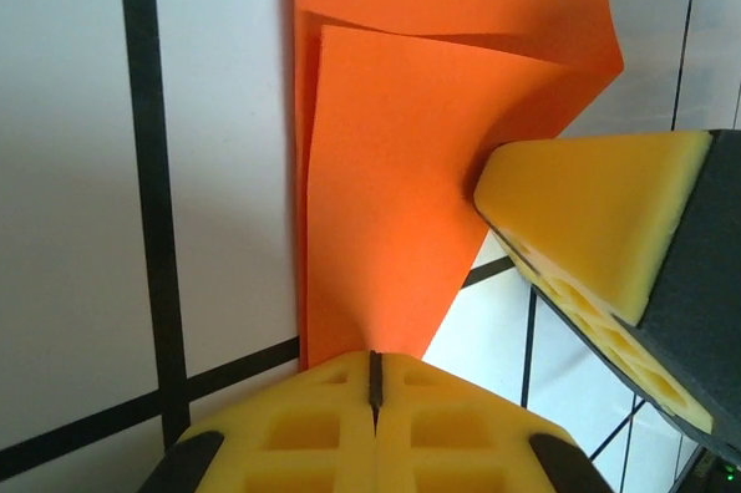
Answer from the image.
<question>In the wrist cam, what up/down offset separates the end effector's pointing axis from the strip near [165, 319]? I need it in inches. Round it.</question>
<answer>Up by 1 in.</answer>
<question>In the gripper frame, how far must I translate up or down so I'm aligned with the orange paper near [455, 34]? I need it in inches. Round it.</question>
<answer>Up by 2 in.</answer>
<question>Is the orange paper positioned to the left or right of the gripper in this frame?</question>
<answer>Right.</answer>
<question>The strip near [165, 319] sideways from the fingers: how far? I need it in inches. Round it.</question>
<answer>Left by 1 in.</answer>
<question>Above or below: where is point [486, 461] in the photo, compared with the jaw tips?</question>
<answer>Below.</answer>
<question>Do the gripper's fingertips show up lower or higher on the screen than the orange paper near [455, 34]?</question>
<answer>Lower.</answer>
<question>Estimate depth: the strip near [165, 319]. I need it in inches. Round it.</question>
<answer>About 3 in.</answer>
